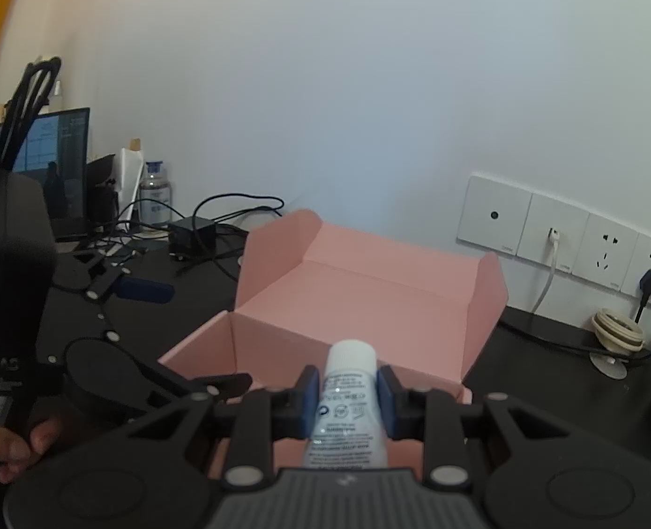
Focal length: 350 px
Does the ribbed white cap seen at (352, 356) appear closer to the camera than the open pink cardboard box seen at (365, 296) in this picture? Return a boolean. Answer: true
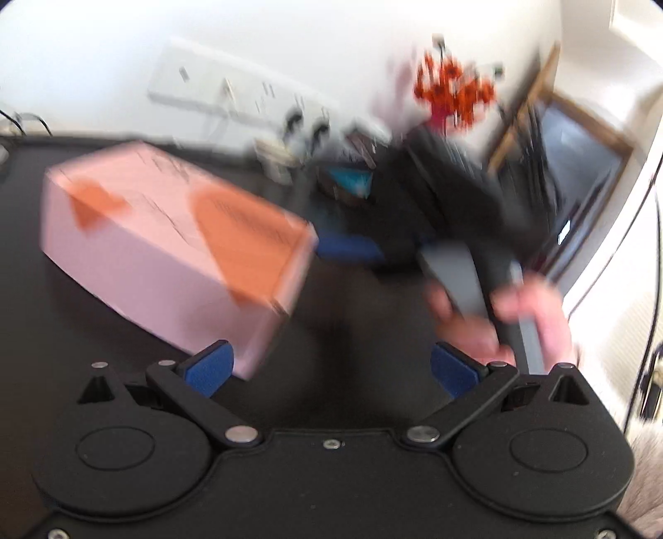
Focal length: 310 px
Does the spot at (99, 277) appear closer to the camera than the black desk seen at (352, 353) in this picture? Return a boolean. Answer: true
